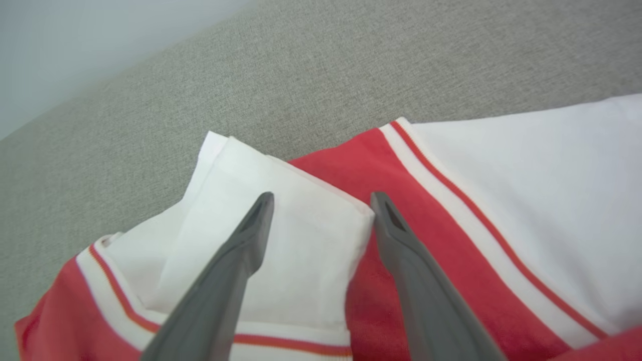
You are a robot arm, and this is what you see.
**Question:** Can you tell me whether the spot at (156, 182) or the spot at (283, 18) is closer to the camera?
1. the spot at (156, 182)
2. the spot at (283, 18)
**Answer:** 1

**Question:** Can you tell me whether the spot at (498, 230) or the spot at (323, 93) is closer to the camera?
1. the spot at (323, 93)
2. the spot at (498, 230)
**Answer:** 2

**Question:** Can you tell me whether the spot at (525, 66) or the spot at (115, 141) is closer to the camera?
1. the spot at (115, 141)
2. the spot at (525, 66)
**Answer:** 2

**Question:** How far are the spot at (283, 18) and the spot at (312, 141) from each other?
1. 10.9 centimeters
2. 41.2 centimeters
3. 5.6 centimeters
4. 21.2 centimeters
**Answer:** 1

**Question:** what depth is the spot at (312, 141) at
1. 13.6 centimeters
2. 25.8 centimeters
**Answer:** 1

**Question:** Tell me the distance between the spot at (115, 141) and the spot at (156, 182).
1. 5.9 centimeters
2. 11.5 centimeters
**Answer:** 1

